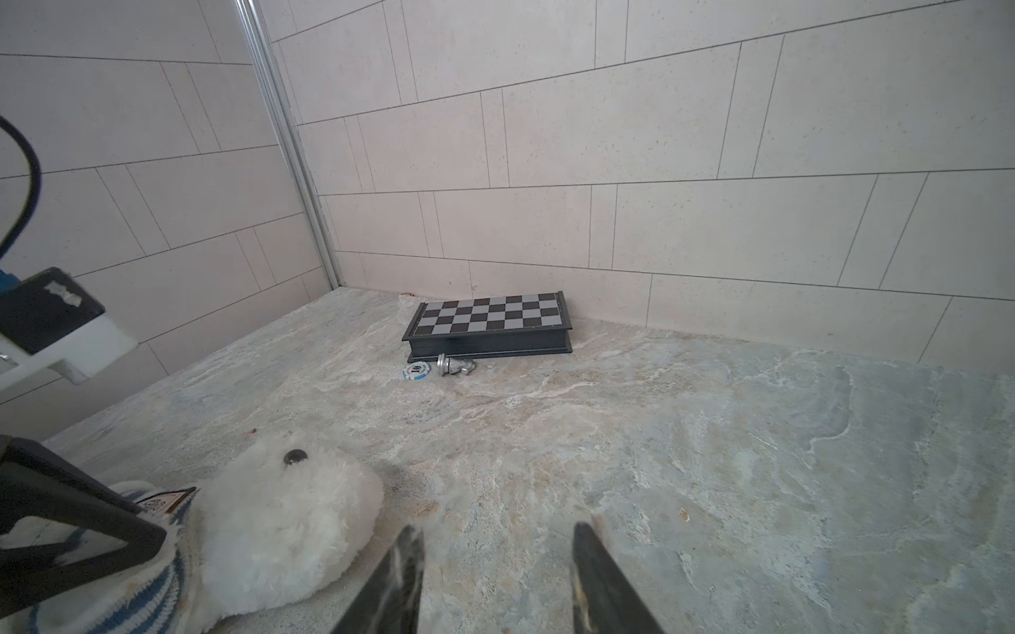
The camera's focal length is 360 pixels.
Query: Is the chessboard near x=513, y=324 at a smaller or larger distance from the camera than the fluffy white teddy bear? Say closer or farther.
Result: Farther.
Query: For the fluffy white teddy bear to end up at the chessboard near x=513, y=324, does it shift right or left?
Result: Right.
Query: In image coordinates, must the fluffy white teddy bear move up or down to reach the chessboard near x=513, y=324?
Result: Up.
